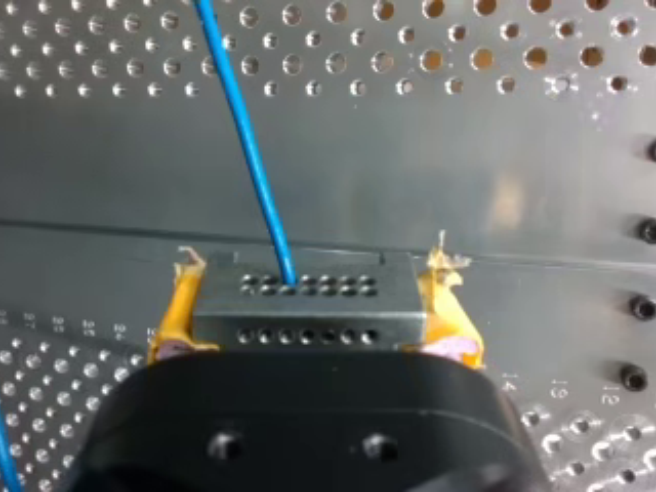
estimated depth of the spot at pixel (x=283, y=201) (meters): 0.28
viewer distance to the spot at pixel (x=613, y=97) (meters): 0.24
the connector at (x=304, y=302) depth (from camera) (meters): 0.11
